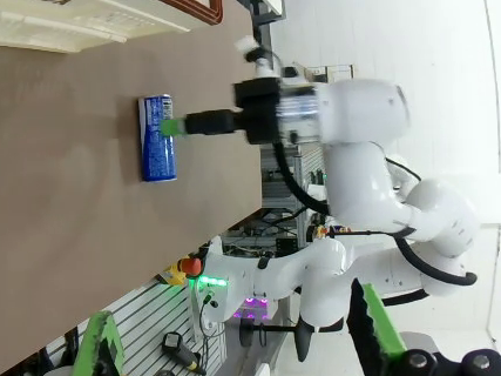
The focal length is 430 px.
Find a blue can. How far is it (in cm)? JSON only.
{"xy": [158, 148], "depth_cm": 65.3}
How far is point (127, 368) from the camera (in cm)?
85.1
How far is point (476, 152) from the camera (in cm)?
378.6
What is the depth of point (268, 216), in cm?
330.4
